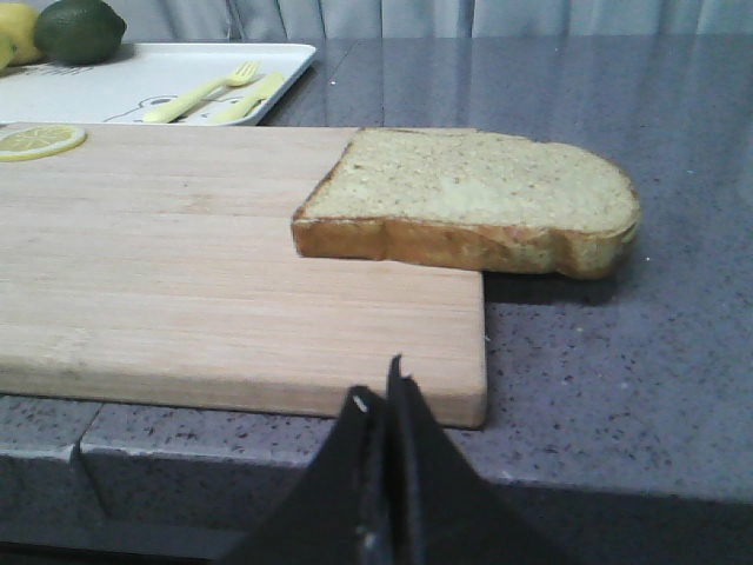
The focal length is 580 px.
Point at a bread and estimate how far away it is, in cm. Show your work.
Location: (471, 198)
Edges: (317, 188), (639, 213)
Apparent span = √((639 − 317)² + (213 − 188)²) = 323 px
Physical span ≈ 13.9 cm
Distance = focal length × physical span ÷ apparent span = 580 × 13.9 ÷ 323 = 25.0 cm
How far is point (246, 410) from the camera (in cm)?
19.5
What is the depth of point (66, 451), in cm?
18.6
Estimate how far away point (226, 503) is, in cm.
18.8
